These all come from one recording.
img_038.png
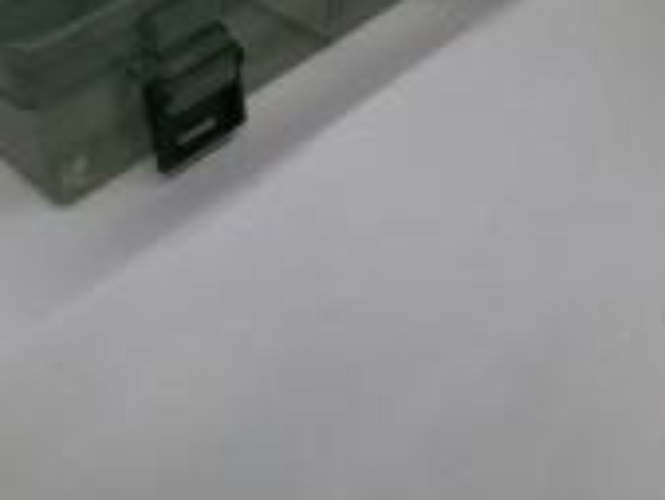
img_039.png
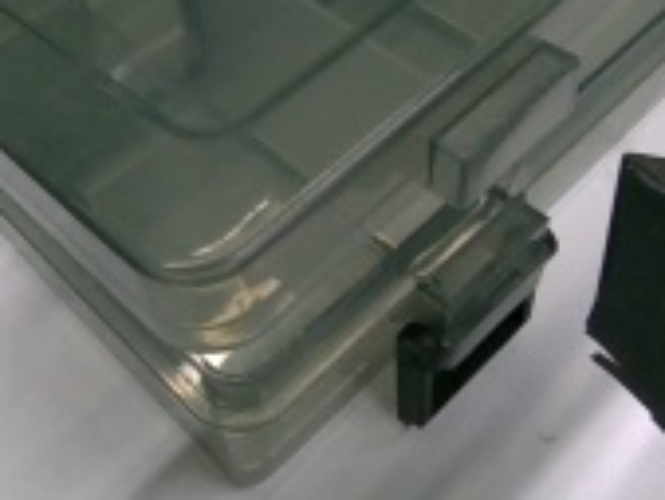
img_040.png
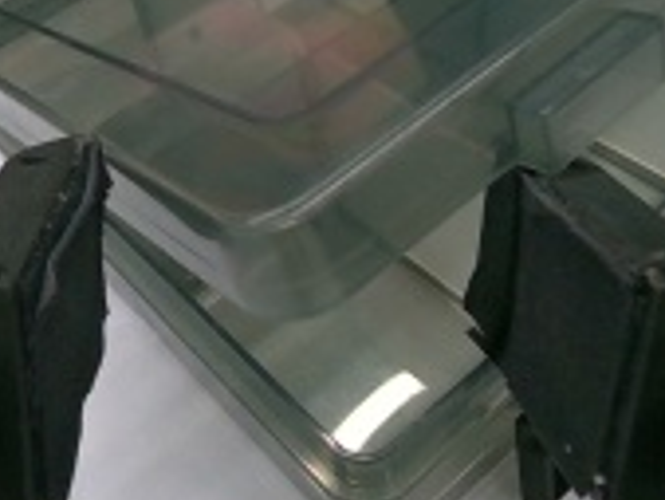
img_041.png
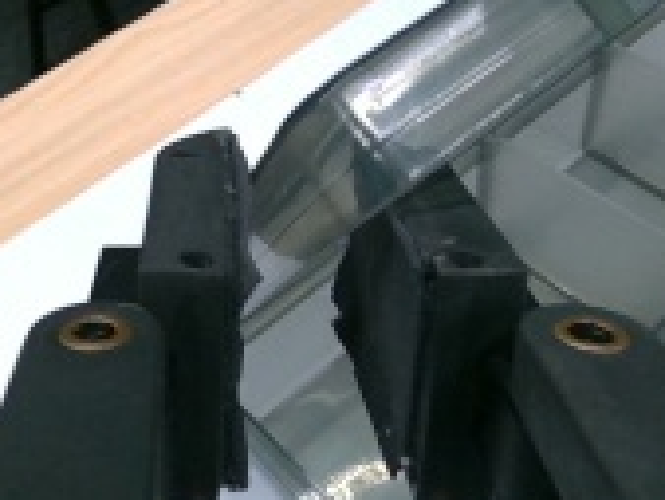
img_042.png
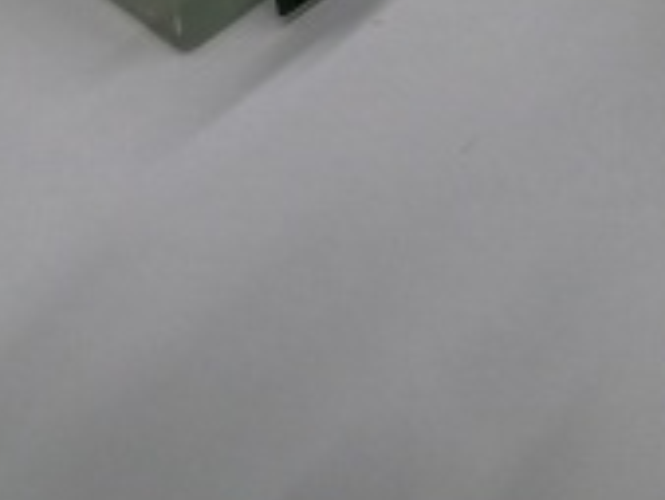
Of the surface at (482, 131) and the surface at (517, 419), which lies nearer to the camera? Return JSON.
{"estimate": "surface at (517, 419)"}
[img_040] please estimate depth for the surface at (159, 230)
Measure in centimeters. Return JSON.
{"estimate_cm": 12.0}
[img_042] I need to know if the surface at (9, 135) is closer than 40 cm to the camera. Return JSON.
{"estimate": true}
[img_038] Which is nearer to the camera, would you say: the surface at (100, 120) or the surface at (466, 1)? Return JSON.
{"estimate": "surface at (100, 120)"}
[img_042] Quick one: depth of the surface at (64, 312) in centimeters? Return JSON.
{"estimate_cm": 16.8}
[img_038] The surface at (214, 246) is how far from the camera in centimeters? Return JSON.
{"estimate_cm": 19.5}
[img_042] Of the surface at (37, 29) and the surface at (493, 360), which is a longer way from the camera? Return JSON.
{"estimate": "surface at (37, 29)"}
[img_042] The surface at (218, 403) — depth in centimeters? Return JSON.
{"estimate_cm": 15.8}
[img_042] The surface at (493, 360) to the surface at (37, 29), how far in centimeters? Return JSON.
{"estimate_cm": 13.9}
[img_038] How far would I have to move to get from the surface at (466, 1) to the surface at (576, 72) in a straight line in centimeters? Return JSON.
{"estimate_cm": 4.4}
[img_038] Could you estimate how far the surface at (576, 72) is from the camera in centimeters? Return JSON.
{"estimate_cm": 24.7}
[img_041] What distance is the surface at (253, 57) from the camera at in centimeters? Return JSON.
{"estimate_cm": 36.3}
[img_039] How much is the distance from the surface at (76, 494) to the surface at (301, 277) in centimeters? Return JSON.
{"estimate_cm": 5.6}
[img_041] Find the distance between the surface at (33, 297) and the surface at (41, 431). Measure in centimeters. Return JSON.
{"estimate_cm": 21.5}
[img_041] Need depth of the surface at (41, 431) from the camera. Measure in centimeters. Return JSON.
{"estimate_cm": 6.0}
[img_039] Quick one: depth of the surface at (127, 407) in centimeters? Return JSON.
{"estimate_cm": 13.5}
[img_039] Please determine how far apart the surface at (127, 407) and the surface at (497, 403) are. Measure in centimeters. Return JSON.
{"estimate_cm": 5.8}
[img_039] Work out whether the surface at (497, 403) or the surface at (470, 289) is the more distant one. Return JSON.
{"estimate": "surface at (497, 403)"}
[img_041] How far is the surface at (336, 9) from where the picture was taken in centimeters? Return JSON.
{"estimate_cm": 38.0}
